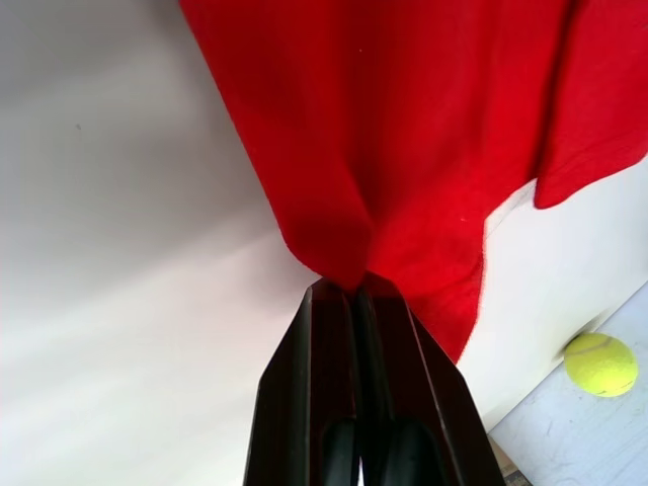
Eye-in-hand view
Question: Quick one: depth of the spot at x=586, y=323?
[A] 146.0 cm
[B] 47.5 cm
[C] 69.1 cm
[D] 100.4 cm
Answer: B

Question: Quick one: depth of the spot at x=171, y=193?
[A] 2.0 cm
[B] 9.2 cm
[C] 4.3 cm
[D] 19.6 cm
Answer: B

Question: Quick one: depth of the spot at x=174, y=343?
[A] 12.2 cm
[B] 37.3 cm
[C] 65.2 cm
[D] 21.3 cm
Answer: A

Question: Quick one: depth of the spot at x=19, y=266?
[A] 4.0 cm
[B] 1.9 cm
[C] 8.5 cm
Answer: C

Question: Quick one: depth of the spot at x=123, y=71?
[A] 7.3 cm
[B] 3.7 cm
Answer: A

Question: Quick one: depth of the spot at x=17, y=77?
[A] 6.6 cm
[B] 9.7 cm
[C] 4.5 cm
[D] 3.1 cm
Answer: A

